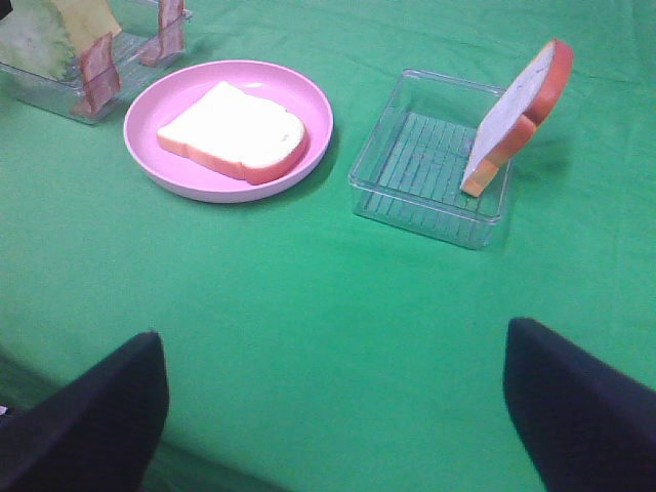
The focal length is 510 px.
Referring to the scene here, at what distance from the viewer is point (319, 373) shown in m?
0.375

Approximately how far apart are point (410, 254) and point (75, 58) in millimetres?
469

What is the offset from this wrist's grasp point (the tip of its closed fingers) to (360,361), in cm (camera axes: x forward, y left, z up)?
(26.1, -2.4, -6.8)

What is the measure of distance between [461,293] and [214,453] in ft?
0.735

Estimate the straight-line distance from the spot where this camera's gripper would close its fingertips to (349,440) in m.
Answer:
0.251

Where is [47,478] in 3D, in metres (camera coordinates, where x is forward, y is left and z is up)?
(0.071, 0.039, -0.035)

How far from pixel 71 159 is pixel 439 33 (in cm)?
49.1

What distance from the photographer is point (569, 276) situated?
0.440 metres

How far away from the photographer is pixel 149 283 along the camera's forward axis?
0.421 m

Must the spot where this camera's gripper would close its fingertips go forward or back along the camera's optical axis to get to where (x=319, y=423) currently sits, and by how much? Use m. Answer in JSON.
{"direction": "forward", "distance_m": 0.231}

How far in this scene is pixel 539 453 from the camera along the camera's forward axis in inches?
4.15

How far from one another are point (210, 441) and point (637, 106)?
1.925 ft

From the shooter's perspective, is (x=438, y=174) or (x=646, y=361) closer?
(x=646, y=361)

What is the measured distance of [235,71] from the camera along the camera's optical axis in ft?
1.942

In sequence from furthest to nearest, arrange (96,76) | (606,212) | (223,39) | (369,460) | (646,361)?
1. (223,39)
2. (96,76)
3. (606,212)
4. (646,361)
5. (369,460)

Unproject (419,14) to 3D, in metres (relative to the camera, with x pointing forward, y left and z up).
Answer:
(0.734, -0.131, 0.303)

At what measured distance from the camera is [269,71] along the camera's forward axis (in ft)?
1.918

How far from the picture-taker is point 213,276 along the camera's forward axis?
42.8 centimetres

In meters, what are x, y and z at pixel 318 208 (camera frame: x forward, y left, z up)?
(0.481, 0.009, 0.018)

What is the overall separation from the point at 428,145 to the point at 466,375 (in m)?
0.260

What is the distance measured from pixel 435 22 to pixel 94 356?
0.606 m

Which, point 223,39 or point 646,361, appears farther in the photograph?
point 223,39

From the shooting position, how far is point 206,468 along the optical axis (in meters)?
0.345

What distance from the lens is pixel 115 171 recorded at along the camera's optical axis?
505 mm

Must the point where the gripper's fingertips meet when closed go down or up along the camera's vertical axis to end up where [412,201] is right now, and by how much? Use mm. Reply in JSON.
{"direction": "up", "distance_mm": 54}

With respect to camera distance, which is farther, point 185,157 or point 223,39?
point 223,39

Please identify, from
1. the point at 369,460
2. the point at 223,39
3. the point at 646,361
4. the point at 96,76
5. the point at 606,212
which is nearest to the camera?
the point at 369,460
